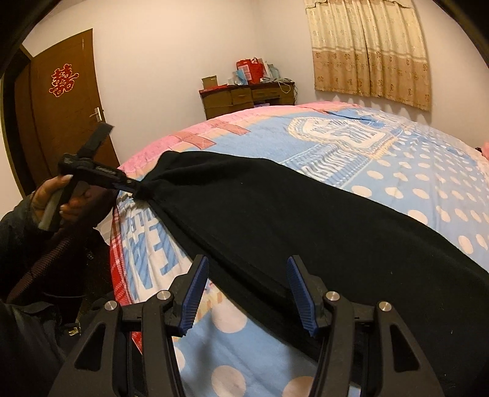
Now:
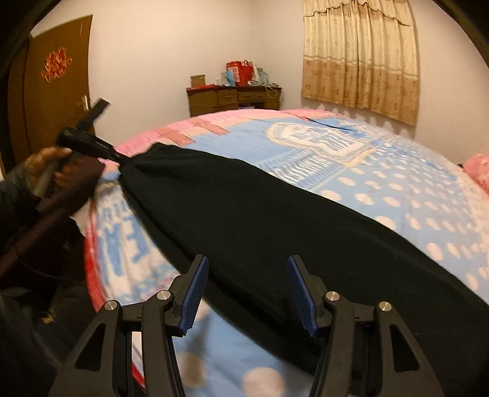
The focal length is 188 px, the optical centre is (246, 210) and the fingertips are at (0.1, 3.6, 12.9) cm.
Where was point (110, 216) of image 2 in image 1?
[134, 225]
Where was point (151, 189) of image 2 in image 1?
[176, 196]
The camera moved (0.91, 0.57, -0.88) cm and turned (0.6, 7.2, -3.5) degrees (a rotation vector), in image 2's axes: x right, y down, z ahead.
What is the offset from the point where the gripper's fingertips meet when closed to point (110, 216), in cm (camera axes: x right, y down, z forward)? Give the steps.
Match in image 1: (134, 225)
Lens distortion: too large to triangulate
Depth ≈ 24.1 cm
Right of the camera ≈ -21.7 cm
Down from the camera ≈ 1.0 cm
From the fingertips = (right, down, depth) - fingertips = (-21.7, 1.0, 24.1) - (0.1, 3.6, 12.9) = (-21.8, -2.6, 11.2) cm
Is that point where the fingertips would close? no
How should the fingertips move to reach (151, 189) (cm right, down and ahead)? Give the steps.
Match in image 1: (176, 196)
Lens distortion: small
Without the rotation = (176, 196) rotated by (-0.6, -7.2, 3.5) degrees = (149, 192)
Disparity in y = 192 - 189 = 3 px, too small to triangulate
Depth ≈ 25.8 cm
Right of the camera ≈ -14.5 cm
Down from the camera ≈ -3.2 cm
From the fingertips = (right, down, depth) - fingertips = (-14.5, -3.2, 25.8) - (0.1, 3.6, 12.9) = (-14.6, -6.8, 12.9) cm
Is that point where the fingertips would close? no
